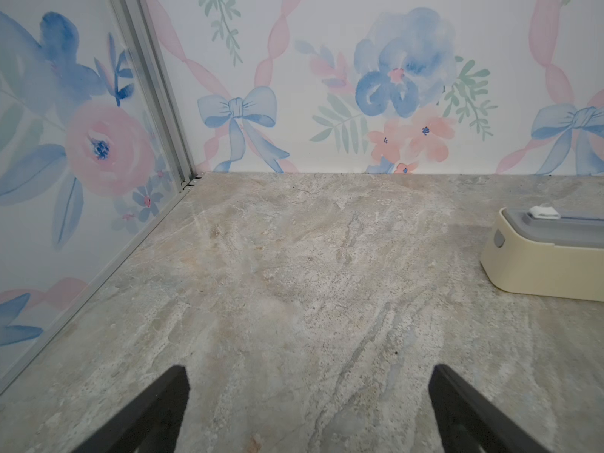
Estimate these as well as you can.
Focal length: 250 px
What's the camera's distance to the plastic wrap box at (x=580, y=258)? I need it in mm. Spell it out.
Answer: one hundred ninety-six millimetres
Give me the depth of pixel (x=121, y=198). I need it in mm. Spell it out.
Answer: three hundred eighty-three millimetres
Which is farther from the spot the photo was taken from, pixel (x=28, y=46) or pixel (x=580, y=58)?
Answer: pixel (x=580, y=58)
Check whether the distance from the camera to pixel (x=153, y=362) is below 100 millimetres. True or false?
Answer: false
